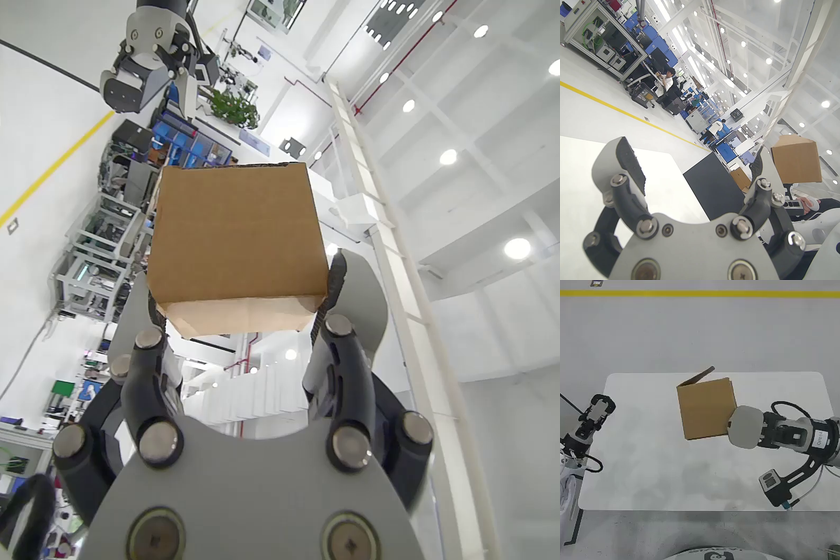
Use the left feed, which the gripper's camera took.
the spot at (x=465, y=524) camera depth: 8 ft
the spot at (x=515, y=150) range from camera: 11 ft
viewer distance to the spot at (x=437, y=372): 11 ft
